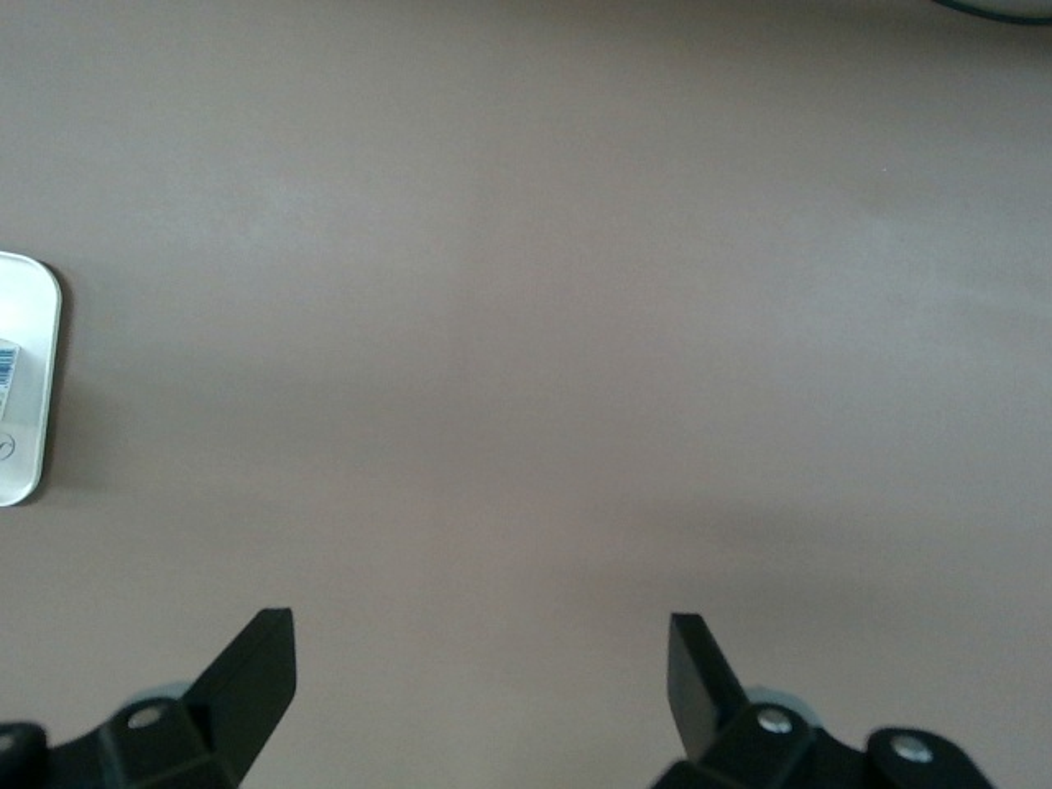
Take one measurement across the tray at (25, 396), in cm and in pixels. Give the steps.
True size ≈ 20.5 cm
Edge pixels: (31, 258), (31, 495)
Size in the image = 495 − 258 = 237 px
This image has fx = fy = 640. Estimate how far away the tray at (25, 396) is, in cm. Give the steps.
Distance = focal length × true size / size in the image = 640 × 20.5 / 237 = 55.4 cm
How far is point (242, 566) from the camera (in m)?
0.57
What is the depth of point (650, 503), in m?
0.58
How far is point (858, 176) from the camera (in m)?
0.56
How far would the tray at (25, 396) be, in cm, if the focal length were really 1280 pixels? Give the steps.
Distance = focal length × true size / size in the image = 1280 × 20.5 / 237 = 110.7 cm
